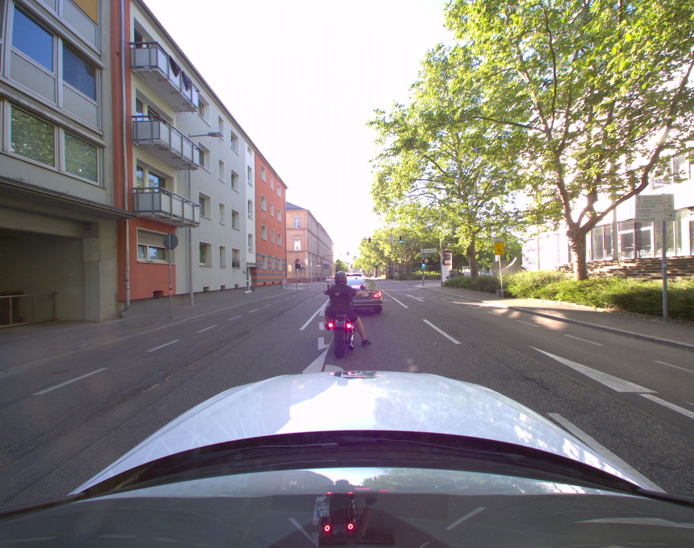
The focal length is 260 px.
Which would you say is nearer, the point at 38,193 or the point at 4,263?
the point at 38,193

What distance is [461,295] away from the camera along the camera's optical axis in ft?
57.1

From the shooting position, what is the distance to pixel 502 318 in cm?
884

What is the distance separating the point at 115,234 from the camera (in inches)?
369

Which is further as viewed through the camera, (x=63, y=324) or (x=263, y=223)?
(x=263, y=223)

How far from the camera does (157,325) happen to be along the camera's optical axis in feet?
28.3

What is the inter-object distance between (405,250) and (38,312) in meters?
56.6

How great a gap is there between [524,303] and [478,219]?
9601 millimetres

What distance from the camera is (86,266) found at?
889cm

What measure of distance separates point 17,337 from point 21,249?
14.7 ft

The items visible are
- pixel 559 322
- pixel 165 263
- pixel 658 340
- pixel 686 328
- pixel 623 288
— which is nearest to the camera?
pixel 658 340

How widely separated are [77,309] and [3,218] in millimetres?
3503

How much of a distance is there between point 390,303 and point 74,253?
12.5m

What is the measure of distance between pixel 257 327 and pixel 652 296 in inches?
479

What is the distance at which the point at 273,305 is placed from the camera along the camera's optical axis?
14.1m

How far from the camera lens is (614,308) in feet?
29.3

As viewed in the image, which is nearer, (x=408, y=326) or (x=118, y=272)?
(x=408, y=326)

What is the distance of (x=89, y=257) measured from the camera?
8.88 meters

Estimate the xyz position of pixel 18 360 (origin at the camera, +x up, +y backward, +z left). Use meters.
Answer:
(-1.75, -5.25, 6.74)

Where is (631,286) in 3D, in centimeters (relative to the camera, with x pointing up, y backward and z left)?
(-46, -871, -937)

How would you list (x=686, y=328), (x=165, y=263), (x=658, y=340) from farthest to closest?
1. (x=165, y=263)
2. (x=686, y=328)
3. (x=658, y=340)

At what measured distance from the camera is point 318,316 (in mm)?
9416

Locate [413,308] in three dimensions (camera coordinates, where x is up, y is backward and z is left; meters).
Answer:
(-1.54, -11.31, -2.69)
